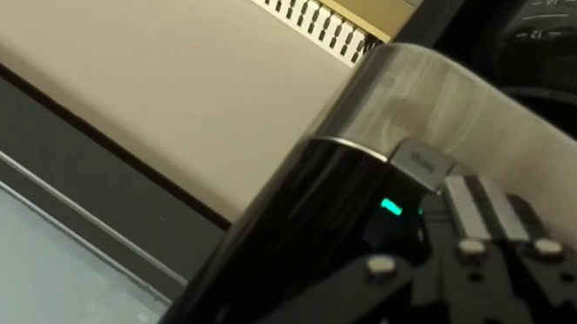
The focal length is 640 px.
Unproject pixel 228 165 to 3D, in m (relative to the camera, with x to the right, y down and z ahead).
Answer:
(-0.052, 0.003, 0.572)

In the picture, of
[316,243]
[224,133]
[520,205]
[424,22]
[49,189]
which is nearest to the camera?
[520,205]

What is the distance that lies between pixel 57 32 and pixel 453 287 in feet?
1.85

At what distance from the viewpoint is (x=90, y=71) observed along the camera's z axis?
0.59 m

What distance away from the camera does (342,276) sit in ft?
0.39

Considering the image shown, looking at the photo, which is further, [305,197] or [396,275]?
[305,197]

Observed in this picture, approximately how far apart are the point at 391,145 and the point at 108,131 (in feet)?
1.40

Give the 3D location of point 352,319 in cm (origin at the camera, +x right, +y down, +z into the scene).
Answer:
(1.1, 2.6, 10.4)

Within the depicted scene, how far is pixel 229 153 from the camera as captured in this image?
1.891 ft

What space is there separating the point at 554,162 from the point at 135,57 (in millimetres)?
486

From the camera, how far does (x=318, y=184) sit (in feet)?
0.61

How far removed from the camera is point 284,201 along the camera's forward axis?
0.19m

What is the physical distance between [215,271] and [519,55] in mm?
164

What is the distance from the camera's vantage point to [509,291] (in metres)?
0.11

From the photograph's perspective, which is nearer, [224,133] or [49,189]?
[49,189]

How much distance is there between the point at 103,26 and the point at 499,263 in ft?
1.83

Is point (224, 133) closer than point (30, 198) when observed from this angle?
No

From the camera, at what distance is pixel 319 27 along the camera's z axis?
2.059 ft

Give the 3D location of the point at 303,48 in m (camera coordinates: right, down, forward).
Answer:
(0.016, -0.115, 0.641)

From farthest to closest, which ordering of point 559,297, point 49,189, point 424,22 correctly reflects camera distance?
point 49,189
point 424,22
point 559,297

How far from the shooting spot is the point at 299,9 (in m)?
0.63

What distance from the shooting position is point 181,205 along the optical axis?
549 millimetres

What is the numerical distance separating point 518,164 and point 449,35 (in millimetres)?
135
